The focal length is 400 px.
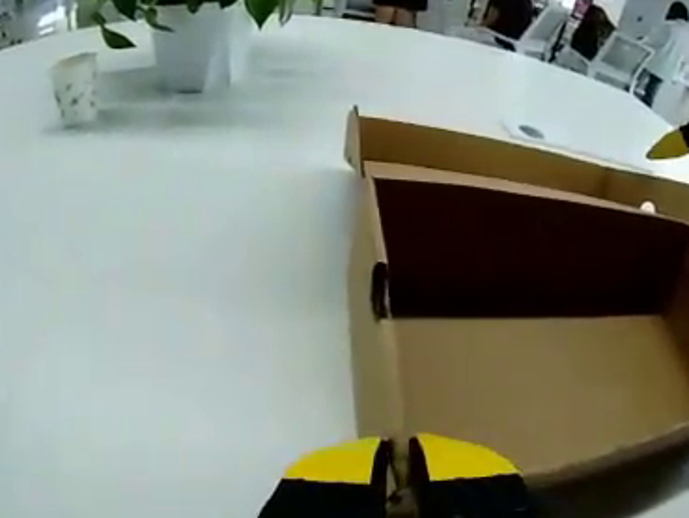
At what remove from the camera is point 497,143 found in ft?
1.154

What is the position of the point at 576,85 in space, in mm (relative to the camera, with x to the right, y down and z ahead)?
(576, -453, 811)

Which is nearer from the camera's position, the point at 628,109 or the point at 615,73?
the point at 628,109

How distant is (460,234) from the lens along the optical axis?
8.70 inches

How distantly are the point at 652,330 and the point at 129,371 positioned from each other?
0.391 meters

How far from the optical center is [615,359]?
0.229 meters

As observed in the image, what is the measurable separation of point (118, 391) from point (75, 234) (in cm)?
15.8

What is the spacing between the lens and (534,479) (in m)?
0.122

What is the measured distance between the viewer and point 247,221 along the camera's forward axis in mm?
307

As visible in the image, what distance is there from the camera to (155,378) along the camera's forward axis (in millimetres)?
206

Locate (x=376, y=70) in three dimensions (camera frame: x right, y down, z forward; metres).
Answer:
(0.045, -0.314, 0.604)

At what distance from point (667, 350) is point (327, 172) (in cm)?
34.8

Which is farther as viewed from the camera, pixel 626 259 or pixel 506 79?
pixel 506 79

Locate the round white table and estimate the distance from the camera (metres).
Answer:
(71, 324), 0.221 metres

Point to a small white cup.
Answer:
[73,88]

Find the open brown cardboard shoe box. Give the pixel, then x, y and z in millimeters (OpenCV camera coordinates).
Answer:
(548, 382), at (125, 78, 215)

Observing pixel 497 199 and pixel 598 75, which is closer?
pixel 497 199

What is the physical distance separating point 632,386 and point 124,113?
60.8cm

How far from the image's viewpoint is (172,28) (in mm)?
396

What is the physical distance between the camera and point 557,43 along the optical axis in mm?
2146
